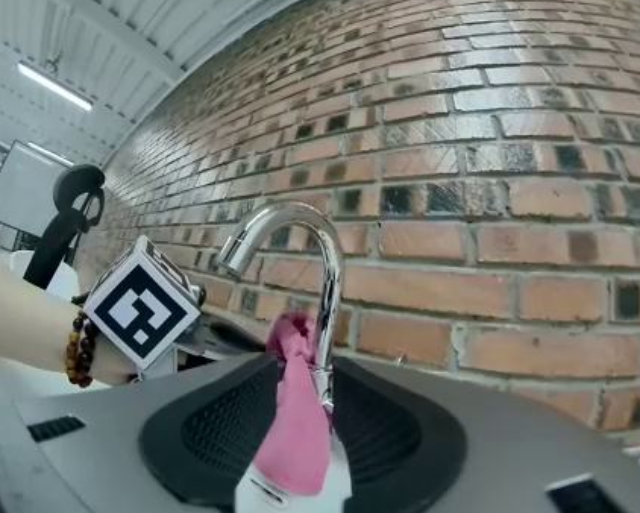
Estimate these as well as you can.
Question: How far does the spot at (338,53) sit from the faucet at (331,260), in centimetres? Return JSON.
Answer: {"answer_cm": 59.1}

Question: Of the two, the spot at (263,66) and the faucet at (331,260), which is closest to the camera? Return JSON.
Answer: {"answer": "faucet at (331,260)"}

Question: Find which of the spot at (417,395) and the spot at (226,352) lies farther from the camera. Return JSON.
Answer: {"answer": "spot at (226,352)"}

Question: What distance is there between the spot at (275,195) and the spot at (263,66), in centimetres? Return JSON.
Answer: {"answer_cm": 63.4}

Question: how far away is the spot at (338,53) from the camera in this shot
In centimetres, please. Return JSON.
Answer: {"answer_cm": 48.1}

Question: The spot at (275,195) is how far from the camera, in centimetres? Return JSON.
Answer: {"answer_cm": 43.7}

